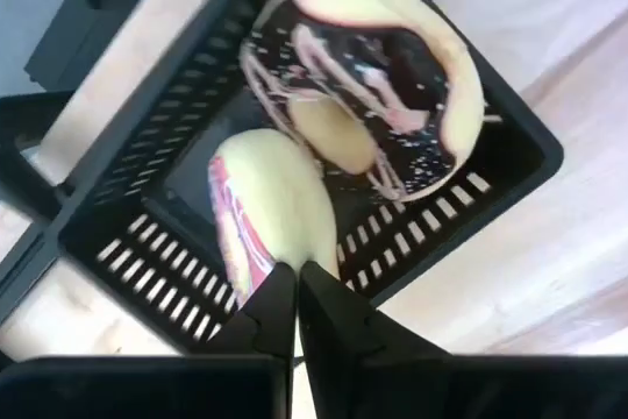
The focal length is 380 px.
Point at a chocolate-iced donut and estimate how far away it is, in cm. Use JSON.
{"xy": [358, 68], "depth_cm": 9.8}
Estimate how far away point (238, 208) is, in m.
0.119
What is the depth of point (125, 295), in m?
0.164
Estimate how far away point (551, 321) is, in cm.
19.0
